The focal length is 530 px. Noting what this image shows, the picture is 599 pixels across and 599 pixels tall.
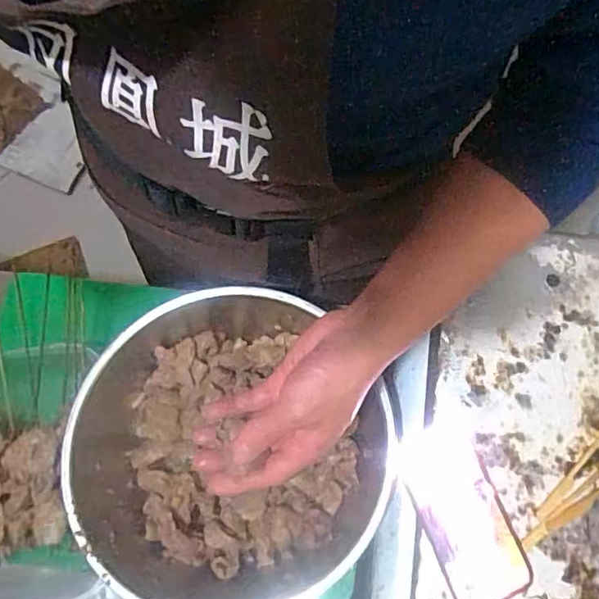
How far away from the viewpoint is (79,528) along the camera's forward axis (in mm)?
494

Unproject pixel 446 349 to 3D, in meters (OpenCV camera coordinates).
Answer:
(0.161, 0.055, 0.561)

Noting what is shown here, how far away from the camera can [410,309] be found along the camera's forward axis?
1.241ft

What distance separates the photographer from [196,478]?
56.1 centimetres

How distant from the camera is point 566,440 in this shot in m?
0.52

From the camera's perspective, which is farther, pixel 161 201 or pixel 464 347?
pixel 464 347

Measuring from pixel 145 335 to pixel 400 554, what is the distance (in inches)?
13.97

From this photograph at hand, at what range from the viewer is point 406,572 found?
0.51 meters

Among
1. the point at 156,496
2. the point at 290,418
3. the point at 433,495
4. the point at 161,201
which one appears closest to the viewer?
the point at 290,418

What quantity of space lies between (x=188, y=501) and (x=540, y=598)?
0.36 m

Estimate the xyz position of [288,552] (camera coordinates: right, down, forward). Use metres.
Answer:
(-0.009, 0.261, 0.548)

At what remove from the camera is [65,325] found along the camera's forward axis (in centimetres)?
62.1

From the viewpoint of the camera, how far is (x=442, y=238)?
387 mm

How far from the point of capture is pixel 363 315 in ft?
1.28

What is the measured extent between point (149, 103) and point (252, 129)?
0.183ft

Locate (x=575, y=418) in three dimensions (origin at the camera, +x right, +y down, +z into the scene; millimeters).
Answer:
(291, 126, 531)

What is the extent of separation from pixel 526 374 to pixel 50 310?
0.53m

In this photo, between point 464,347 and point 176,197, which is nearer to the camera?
point 176,197

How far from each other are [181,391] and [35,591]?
0.26m

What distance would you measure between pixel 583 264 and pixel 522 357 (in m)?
0.14

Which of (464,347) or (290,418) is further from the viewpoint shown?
(464,347)

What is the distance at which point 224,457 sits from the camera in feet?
1.37

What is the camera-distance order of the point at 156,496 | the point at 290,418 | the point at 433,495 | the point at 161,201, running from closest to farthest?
the point at 290,418
the point at 161,201
the point at 433,495
the point at 156,496
